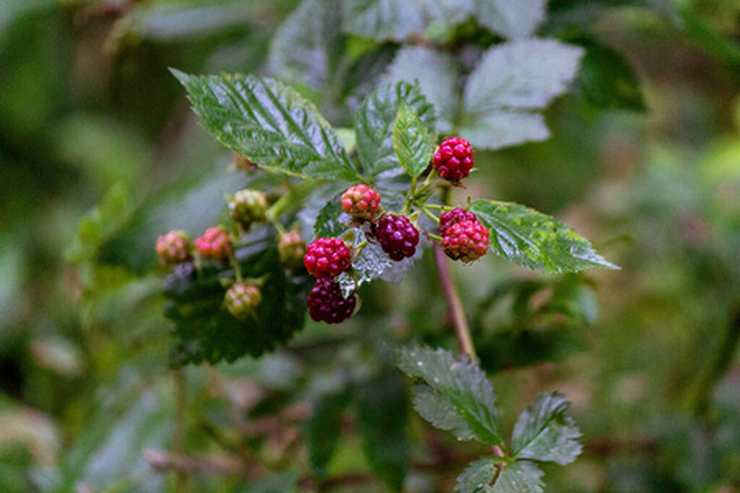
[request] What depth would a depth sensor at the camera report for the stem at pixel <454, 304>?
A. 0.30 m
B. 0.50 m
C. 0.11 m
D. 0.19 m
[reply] A
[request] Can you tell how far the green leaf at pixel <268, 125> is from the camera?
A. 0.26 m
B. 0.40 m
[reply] A
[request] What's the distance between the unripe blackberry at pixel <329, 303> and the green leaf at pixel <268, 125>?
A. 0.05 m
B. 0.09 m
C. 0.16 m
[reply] A
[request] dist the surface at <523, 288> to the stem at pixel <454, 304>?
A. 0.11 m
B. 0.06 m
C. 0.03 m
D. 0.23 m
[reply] B
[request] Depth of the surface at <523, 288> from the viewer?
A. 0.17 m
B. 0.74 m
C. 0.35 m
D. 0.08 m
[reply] C
